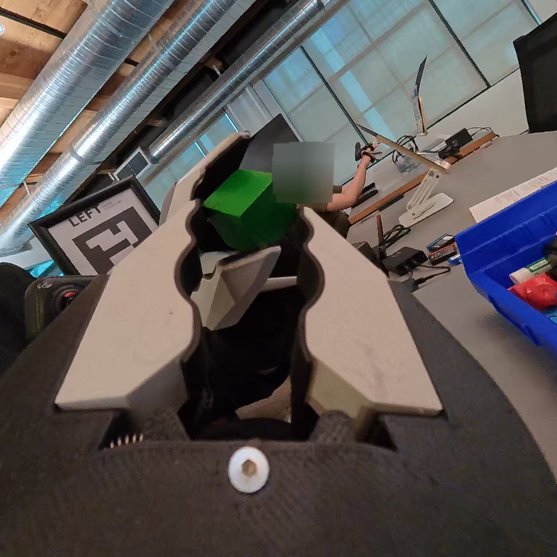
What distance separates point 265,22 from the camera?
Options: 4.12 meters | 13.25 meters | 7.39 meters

4.12 meters

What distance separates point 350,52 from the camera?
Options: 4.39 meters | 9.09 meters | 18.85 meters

4.39 meters

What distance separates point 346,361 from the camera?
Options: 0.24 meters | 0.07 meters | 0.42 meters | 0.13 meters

0.07 meters

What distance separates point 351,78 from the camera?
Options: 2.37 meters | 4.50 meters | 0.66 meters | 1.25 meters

4.50 meters

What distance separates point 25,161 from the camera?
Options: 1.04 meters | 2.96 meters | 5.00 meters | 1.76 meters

2.96 meters

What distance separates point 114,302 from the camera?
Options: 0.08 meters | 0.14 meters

0.08 meters

